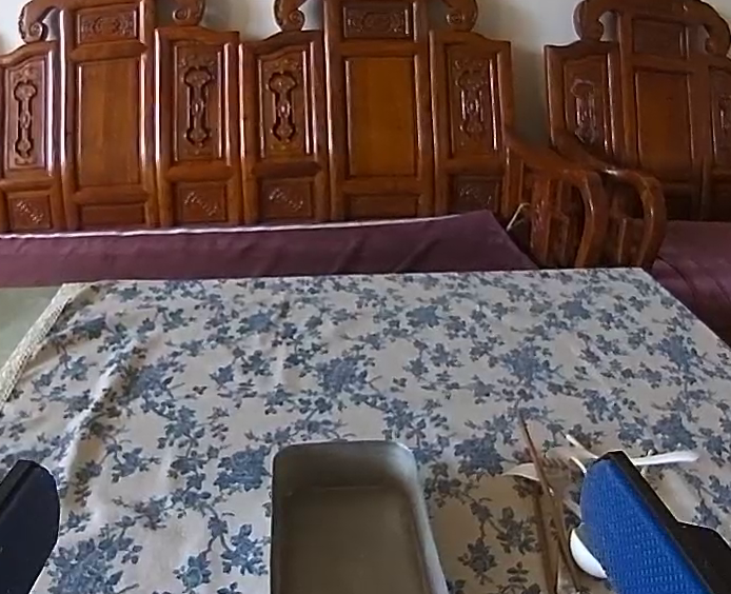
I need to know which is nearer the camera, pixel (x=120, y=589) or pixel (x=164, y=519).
pixel (x=120, y=589)
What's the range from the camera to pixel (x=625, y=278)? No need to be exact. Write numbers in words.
one hundred five centimetres
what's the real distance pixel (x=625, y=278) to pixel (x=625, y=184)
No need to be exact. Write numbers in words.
thirty-three centimetres
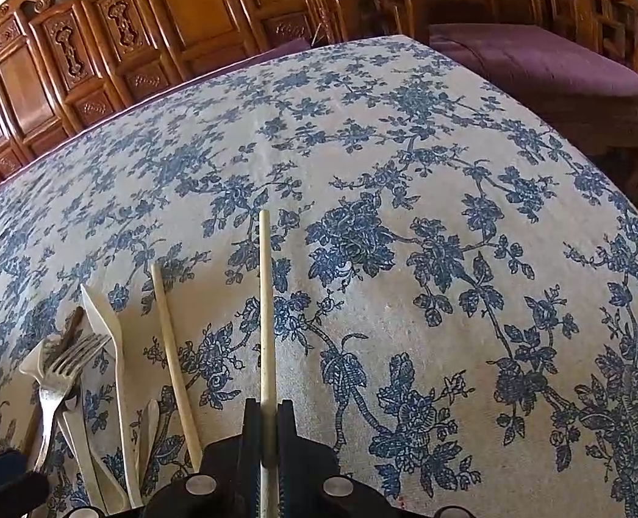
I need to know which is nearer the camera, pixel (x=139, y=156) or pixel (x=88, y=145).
pixel (x=139, y=156)
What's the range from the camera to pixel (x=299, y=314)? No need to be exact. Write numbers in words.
eighteen centimetres
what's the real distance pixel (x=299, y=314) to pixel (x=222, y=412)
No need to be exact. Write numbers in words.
six centimetres
